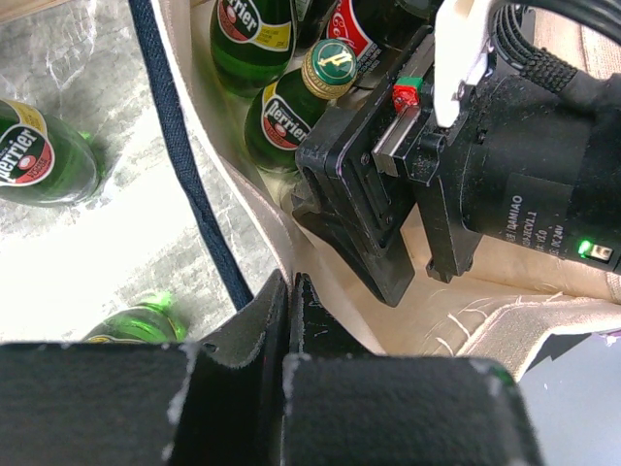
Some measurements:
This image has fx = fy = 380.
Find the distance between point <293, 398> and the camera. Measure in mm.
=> About 31 mm
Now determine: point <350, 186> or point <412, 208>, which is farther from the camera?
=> Point <412, 208>
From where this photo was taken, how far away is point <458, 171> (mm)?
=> About 117 mm
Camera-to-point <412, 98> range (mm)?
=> About 105 mm
